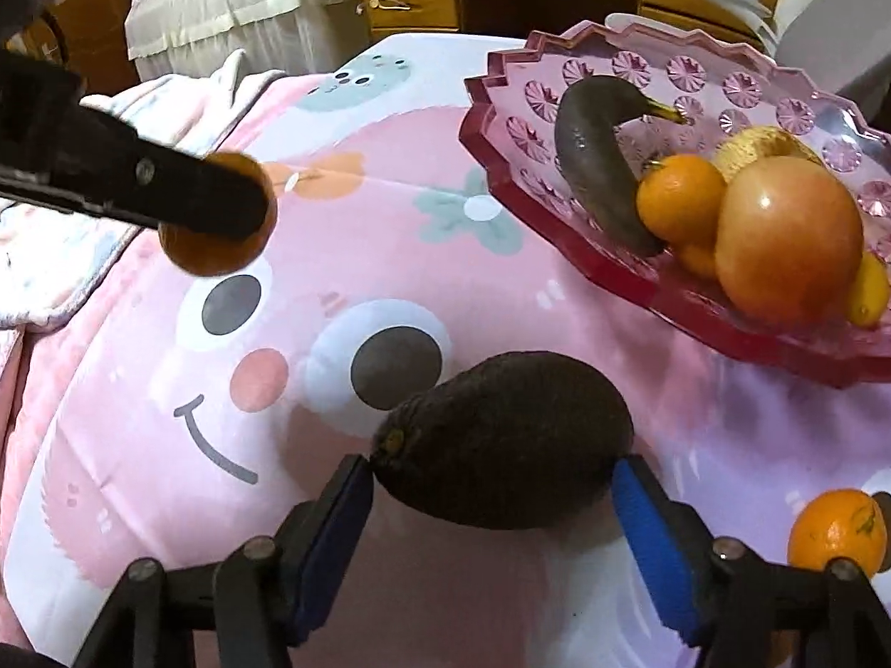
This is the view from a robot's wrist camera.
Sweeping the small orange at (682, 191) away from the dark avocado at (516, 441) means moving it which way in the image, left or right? right
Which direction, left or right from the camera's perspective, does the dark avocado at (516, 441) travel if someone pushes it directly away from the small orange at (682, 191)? left
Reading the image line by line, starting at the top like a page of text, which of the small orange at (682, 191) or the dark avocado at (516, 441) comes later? the dark avocado
